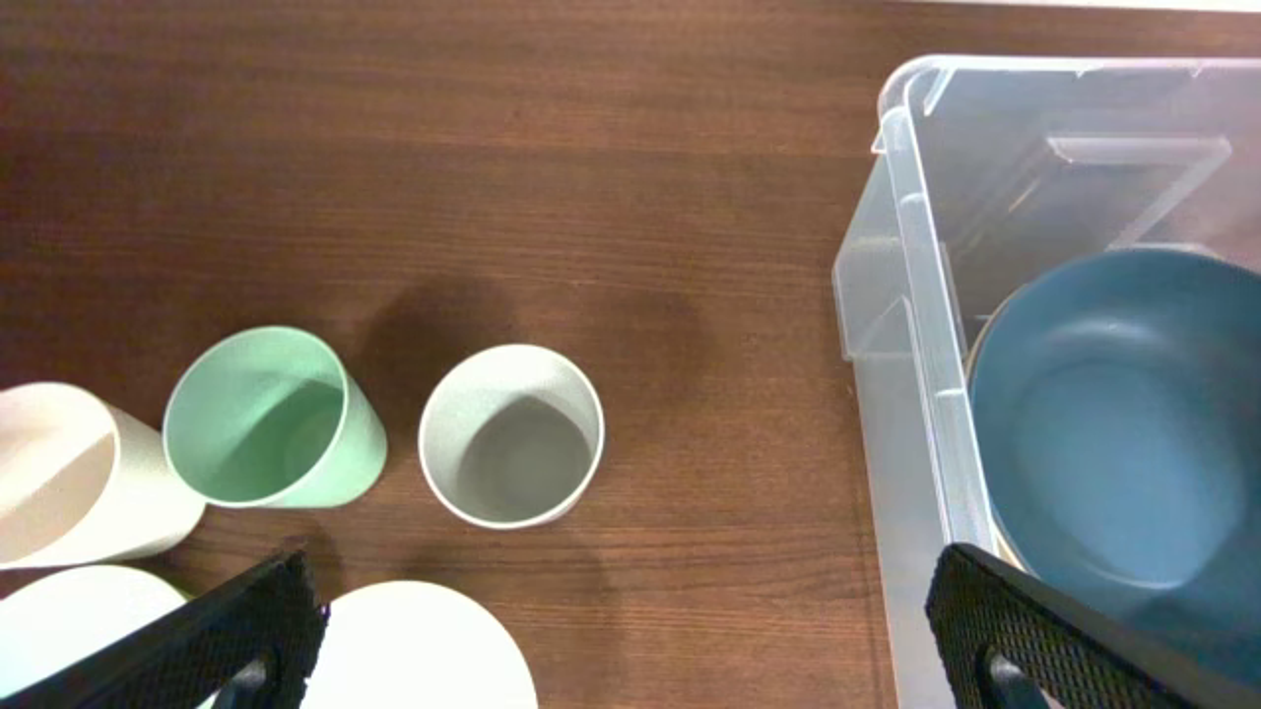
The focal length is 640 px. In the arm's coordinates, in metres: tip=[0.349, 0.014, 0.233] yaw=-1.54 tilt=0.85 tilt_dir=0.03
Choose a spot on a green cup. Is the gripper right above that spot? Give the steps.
Green cup: pixel (272, 434)
Spot straight below the gripper: (626, 610)
Error right in the picture ≈ -0.184 m
Error up in the picture ≈ 0.081 m
Picture right, in the arm's axes = (cos(yaw), sin(yaw)) = (cos(-1.54), sin(-1.54)) = (0.031, -1.000)
Picture up, in the arm's axes = (-sin(yaw), cos(yaw)) = (1.000, 0.031)
Move = error right * picture right + error up * picture up = -0.184 * (0.031, -1.000) + 0.081 * (1.000, 0.031) = (0.075, 0.187) m
Target = tip + move = (0.349, 0.014) + (0.075, 0.187) = (0.424, 0.201) m
Distance to move = sqrt(0.075^2 + 0.187^2) = 0.201 m
Lined up (within 0.02 m)? 0.201 >= 0.02, so no
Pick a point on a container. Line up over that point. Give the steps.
Container: pixel (1057, 160)
Spot straight below the gripper: (626, 610)
Error right in the picture ≈ 0.206 m
Error up in the picture ≈ 0.204 m
Picture right, in the arm's axes = (cos(yaw), sin(yaw)) = (cos(-1.54), sin(-1.54)) = (0.031, -1.000)
Picture up, in the arm's axes = (-sin(yaw), cos(yaw)) = (1.000, 0.031)
Move = error right * picture right + error up * picture up = 0.206 * (0.031, -1.000) + 0.204 * (1.000, 0.031) = (0.210, -0.200) m
Target = tip + move = (0.349, 0.014) + (0.210, -0.200) = (0.559, -0.186) m
Distance to move = sqrt(0.210^2 + (-0.200)^2) = 0.290 m
Lined up before the move (within 0.02 m)? 0.290 >= 0.02, so no
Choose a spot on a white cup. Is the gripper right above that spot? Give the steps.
White cup: pixel (509, 436)
Spot straight below the gripper: (626, 610)
Error right in the picture ≈ -0.065 m
Error up in the picture ≈ 0.087 m
Picture right, in the arm's axes = (cos(yaw), sin(yaw)) = (cos(-1.54), sin(-1.54)) = (0.031, -1.000)
Picture up, in the arm's axes = (-sin(yaw), cos(yaw)) = (1.000, 0.031)
Move = error right * picture right + error up * picture up = -0.065 * (0.031, -1.000) + 0.087 * (1.000, 0.031) = (0.085, 0.068) m
Target = tip + move = (0.349, 0.014) + (0.085, 0.068) = (0.434, 0.082) m
Distance to move = sqrt(0.085^2 + 0.068^2) = 0.109 m
Lined up (within 0.02 m)? 0.109 >= 0.02, so no
